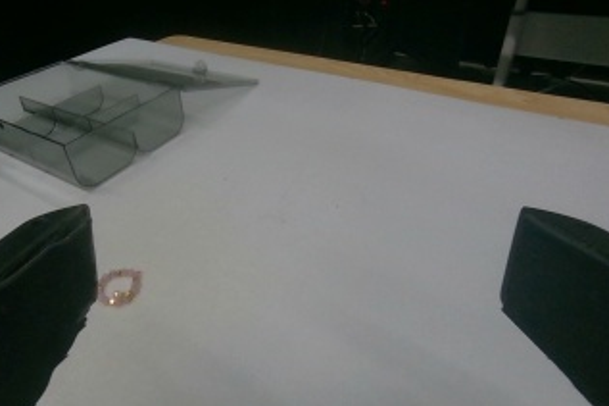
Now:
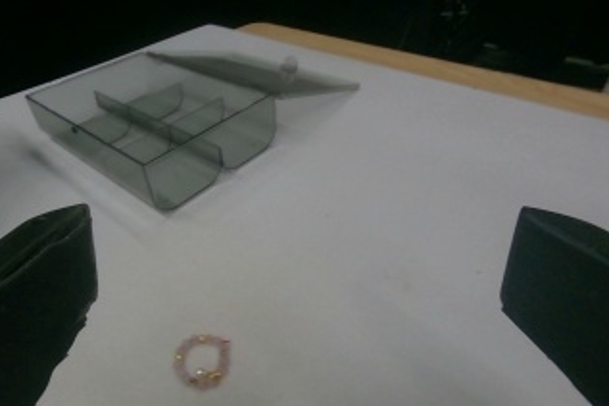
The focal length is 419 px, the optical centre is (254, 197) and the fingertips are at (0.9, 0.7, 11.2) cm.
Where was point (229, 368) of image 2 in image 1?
[141, 289]
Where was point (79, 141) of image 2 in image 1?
[6, 137]
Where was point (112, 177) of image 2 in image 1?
[39, 167]
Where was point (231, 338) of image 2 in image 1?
[143, 270]
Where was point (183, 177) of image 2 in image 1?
[101, 158]
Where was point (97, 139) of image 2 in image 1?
[21, 129]
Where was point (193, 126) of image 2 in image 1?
[108, 116]
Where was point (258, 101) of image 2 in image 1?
[164, 92]
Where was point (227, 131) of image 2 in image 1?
[140, 121]
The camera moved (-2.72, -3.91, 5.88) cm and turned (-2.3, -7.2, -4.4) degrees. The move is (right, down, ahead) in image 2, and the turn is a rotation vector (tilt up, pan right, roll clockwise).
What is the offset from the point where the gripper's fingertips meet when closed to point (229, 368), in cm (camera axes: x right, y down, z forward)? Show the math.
Same point in image 1: (141, 289)
Lens distortion: small
Without the rotation = (141, 289) rotated by (2.3, 7.2, 4.4) degrees = (191, 263)
Disparity in y = 263 - 368 = -105 px
Pixels from centre = 263 - 197 = 66 px
Depth = (focal length × move down - pixels from centre × move ahead) / disparity = (419 × (-3.91) - 66 × 5.88) / (-105) = (-1638.29 - 388.08) / (-105) = -2026.37 / (-105) = 19.3 cm
Right of the camera = (x - centre x) × depth / focal length = (229 - 254) × 19.3 / 419 = -1.2 cm
Down from the camera = (y - centre y) × depth / focal length = (368 - 197) × 19.3 / 419 = 7.9 cm
Offset = (right, down, depth) - fingertips = (-1.2, 7.9, 19.3) - (0.9, 0.7, 11.2) = (-2.1, 7.2, 8.1) cm
If I closed now, would that point be between the fingertips? no
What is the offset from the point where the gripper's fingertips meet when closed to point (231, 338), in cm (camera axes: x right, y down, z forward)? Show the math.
Same point in image 1: (143, 270)
Lens distortion: small
Without the rotation = (143, 270) rotated by (2.3, 7.2, 4.4) degrees = (194, 245)
Disparity in y = 245 - 338 = -93 px
Pixels from centre = 245 - 197 = 48 px
Depth = (focal length × move down - pixels from centre × move ahead) / disparity = (419 × (-3.91) - 48 × 5.88) / (-93) = (-1638.29 - 282.24) / (-93) = -1920.53 / (-93) = 20.7 cm
Right of the camera = (x - centre x) × depth / focal length = (231 - 254) × 20.7 / 419 = -1.1 cm
Down from the camera = (y - centre y) × depth / focal length = (338 - 197) × 20.7 / 419 = 7.0 cm
Offset = (right, down, depth) - fingertips = (-1.1, 7.0, 20.7) - (0.9, 0.7, 11.2) = (-2.0, 6.3, 9.5) cm
If I closed now, would that point be between the fingertips? no
